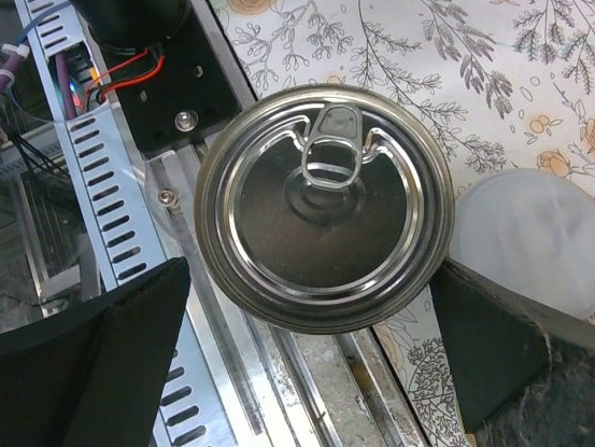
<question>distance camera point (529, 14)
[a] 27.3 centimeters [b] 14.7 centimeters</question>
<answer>a</answer>
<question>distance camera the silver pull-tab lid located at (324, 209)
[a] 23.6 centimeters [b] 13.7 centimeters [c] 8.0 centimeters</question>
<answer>b</answer>
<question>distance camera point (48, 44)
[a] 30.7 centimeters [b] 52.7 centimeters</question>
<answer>a</answer>
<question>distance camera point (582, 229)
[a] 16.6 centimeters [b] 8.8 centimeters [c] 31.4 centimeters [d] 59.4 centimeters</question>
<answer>a</answer>
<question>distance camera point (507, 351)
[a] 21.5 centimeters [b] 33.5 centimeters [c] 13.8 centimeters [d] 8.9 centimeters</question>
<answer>d</answer>
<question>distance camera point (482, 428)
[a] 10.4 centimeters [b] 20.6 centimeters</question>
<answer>a</answer>
